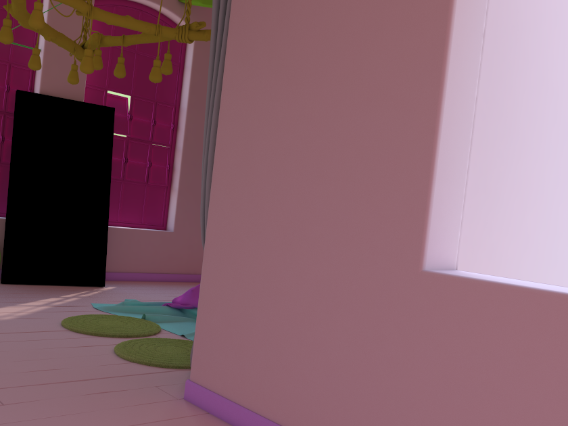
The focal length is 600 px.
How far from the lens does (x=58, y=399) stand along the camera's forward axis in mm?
3038

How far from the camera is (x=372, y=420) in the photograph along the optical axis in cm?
237

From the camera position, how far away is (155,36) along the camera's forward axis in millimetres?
4645

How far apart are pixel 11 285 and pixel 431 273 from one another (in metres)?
5.60

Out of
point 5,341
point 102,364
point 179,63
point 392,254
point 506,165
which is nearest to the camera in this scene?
point 392,254

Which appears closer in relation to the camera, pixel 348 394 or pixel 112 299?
pixel 348 394

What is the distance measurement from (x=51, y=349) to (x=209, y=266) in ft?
5.04

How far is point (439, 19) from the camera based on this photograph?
232 centimetres

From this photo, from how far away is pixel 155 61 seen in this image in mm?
4607

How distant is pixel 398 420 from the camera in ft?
7.48

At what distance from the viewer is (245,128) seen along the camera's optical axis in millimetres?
3131

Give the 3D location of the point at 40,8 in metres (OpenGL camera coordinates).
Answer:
(-1.61, 1.35, -3.95)

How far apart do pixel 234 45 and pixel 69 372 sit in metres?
2.13

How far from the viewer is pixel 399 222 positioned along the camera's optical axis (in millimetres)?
2362

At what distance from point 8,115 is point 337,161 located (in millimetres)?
5666

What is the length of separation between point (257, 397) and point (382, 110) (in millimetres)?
1468

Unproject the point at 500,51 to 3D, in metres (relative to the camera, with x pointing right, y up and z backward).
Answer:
(0.95, 0.71, -2.68)

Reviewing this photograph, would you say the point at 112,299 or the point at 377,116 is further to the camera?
the point at 112,299

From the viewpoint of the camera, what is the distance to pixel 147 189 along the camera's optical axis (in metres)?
8.33

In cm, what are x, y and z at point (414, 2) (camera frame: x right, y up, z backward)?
(52, 83, -241)

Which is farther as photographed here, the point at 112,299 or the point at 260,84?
the point at 112,299

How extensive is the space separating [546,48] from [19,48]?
611 centimetres

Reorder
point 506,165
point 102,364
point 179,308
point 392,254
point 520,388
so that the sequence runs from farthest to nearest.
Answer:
point 179,308
point 102,364
point 506,165
point 392,254
point 520,388
